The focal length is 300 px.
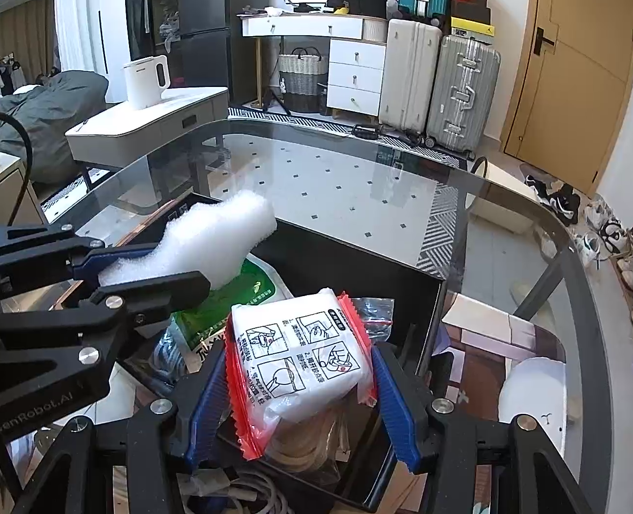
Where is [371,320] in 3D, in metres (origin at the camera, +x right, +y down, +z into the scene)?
(0.032, 0.036, 0.170)

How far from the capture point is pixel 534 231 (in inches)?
13.98

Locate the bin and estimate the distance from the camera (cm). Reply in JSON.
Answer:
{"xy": [413, 278], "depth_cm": 15.6}

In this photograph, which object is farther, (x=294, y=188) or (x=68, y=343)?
(x=294, y=188)

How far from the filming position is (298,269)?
0.191 metres

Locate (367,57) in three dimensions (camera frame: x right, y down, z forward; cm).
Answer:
(31.7, -119.2, 148.4)

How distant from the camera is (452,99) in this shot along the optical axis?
1.404 metres

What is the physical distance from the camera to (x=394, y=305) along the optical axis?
0.172 m

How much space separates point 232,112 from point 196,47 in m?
0.662

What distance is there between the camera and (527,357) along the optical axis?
0.195m

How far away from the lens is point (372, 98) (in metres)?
1.653

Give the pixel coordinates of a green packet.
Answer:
[233, 298]

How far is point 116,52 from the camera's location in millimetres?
1982

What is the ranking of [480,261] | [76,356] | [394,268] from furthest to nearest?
[480,261] > [394,268] > [76,356]

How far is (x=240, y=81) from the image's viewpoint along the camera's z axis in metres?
1.929

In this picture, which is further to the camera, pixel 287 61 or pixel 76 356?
pixel 287 61

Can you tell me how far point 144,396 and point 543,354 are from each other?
12.37 inches

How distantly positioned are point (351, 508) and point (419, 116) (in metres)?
1.864

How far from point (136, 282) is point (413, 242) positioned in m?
0.267
